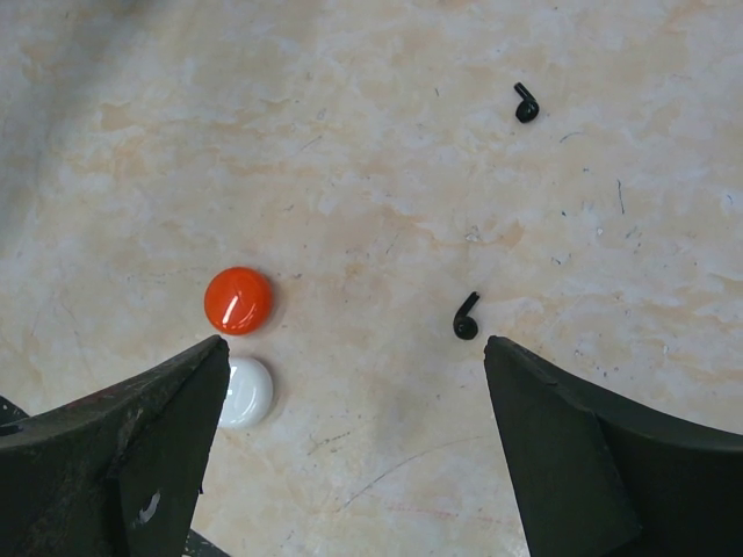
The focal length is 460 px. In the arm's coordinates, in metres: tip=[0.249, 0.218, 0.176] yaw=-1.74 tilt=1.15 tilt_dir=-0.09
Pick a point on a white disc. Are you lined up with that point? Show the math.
White disc: pixel (249, 397)
Where the gripper would land if lowered straight down: (405, 378)
Offset right in the picture ≈ -0.101 m
Offset up in the picture ≈ -0.013 m
Picture right, in the arm's axes = (cos(yaw), sin(yaw)) = (cos(-1.74), sin(-1.74)) = (-0.168, -0.986)
Picture up, in the arm's axes = (-sin(yaw), cos(yaw)) = (0.986, -0.168)
Move = offset right * picture right + offset up * picture up = -0.101 * (-0.168, -0.986) + (-0.013) * (0.986, -0.168) = (0.004, 0.102) m
New position = tip + move = (0.249, 0.218) + (0.004, 0.102) = (0.253, 0.320) m
Distance to move = sqrt(0.004^2 + 0.102^2) = 0.102 m
Lined up (within 0.02 m)? 0.102 >= 0.02, so no
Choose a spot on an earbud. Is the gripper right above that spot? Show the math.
Earbud: pixel (466, 327)
Where the gripper would land if lowered straight down: (405, 378)
Offset right in the picture ≈ 0.041 m
Offset up in the picture ≈ 0.031 m
Picture right, in the arm's axes = (cos(yaw), sin(yaw)) = (cos(-1.74), sin(-1.74)) = (-0.168, -0.986)
Picture up, in the arm's axes = (-sin(yaw), cos(yaw)) = (0.986, -0.168)
Move = offset right * picture right + offset up * picture up = 0.041 * (-0.168, -0.986) + 0.031 * (0.986, -0.168) = (0.024, -0.046) m
New position = tip + move = (0.249, 0.218) + (0.024, -0.046) = (0.273, 0.172) m
Distance to move = sqrt(0.024^2 + (-0.046)^2) = 0.052 m
Lined up (within 0.02 m)? 0.052 >= 0.02, so no
